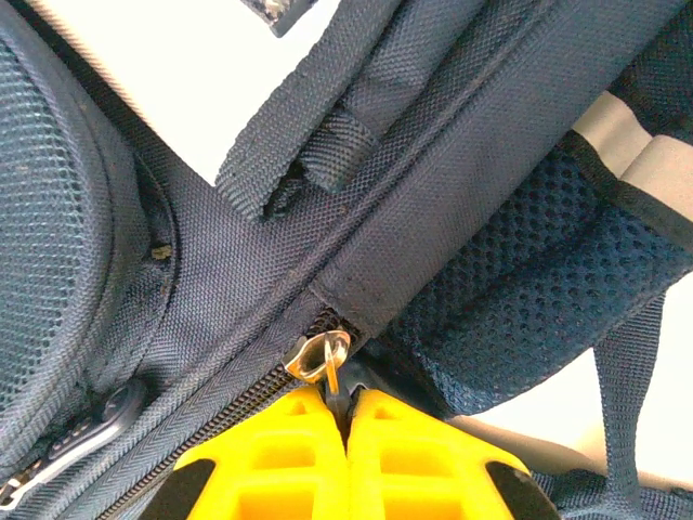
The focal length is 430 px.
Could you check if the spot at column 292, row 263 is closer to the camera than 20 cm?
yep

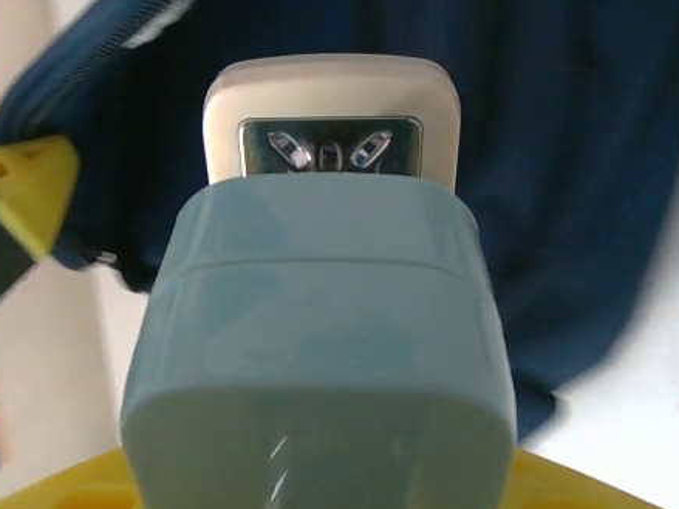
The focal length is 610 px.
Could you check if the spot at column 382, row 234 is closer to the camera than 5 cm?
nope

